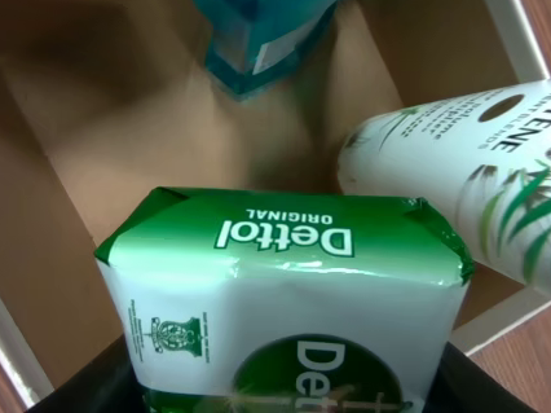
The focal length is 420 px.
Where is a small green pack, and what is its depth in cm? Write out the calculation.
Location: (289, 294)
Edge pixels: (113, 300), (461, 300)
Size in the image = 461 - 113 = 348 px
True size ≈ 4.9 cm
Depth = focal length * true size / size in the image = 420 * 4.9 / 348 = 5.9 cm
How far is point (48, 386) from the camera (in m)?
0.123
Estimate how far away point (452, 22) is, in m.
0.163
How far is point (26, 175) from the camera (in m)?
0.175
